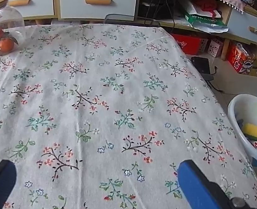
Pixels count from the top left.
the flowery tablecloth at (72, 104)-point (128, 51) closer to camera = The flowery tablecloth at (72, 104).
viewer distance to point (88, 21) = 93 cm.
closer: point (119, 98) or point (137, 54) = Point (119, 98).
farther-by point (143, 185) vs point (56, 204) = 4 cm.
